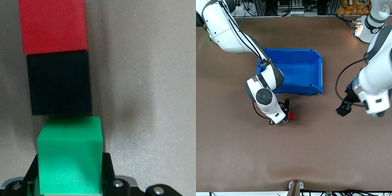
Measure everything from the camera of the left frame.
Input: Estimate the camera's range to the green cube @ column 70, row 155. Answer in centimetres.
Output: ~12.4 centimetres.
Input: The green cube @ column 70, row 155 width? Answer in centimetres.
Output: ~3.5 centimetres.
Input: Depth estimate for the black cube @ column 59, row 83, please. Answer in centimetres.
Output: ~12.7 centimetres.
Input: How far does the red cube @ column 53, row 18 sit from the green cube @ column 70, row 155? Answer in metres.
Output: ~0.074 metres.
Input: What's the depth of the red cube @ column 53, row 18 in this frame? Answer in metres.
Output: ~0.122 metres.
